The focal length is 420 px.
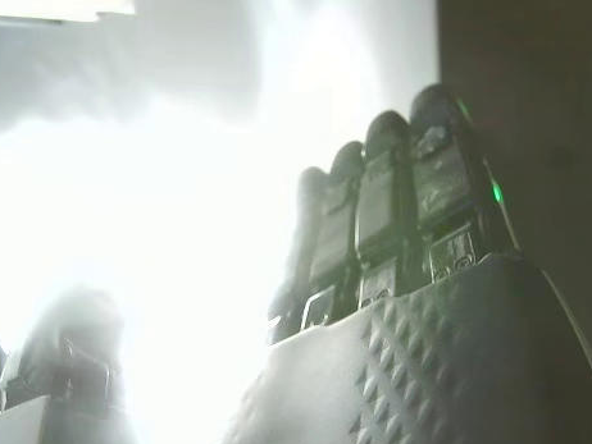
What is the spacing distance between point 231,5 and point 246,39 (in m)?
0.03

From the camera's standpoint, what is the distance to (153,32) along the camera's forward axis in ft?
1.26

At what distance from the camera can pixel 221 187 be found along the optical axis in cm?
39.9

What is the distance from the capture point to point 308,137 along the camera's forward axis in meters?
0.34

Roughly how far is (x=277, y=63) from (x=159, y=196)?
0.18 metres

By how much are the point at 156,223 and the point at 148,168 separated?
0.06 m

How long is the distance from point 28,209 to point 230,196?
26.3 centimetres

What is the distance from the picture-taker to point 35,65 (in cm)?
43.1

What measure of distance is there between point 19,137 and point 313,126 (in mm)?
331

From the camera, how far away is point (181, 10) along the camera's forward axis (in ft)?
1.21

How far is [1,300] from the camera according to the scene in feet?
1.87

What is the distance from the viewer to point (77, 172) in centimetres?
45.5

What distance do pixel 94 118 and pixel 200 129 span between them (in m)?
0.12

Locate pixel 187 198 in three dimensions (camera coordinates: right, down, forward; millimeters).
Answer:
(-106, -22, 419)

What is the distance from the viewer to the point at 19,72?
0.44 meters

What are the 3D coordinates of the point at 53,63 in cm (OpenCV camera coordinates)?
(-23.4, -15.2, 42.4)

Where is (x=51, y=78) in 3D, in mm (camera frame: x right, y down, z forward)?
(-239, -140, 429)

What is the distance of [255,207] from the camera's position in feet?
1.28
